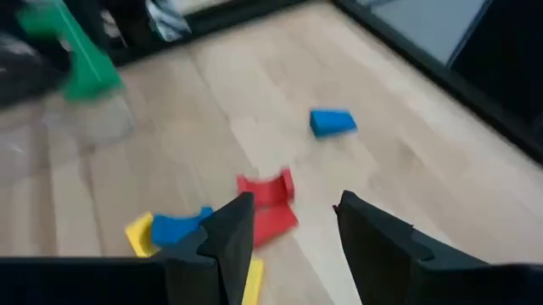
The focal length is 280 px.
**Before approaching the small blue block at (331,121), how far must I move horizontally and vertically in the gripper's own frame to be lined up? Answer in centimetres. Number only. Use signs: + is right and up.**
(6.3, -3.1)

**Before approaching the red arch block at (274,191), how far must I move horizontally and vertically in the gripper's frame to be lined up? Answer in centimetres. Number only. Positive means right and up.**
(-1.1, -9.6)

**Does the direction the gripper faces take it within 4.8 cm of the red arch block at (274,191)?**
No.

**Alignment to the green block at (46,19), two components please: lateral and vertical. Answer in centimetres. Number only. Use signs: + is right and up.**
(-18.1, 7.8)

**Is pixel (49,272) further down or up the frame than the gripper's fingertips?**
Down.

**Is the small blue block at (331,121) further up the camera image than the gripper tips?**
Yes.

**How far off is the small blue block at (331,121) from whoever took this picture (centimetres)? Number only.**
35.8

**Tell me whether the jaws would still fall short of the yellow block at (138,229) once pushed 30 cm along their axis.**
No.

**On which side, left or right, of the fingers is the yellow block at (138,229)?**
left

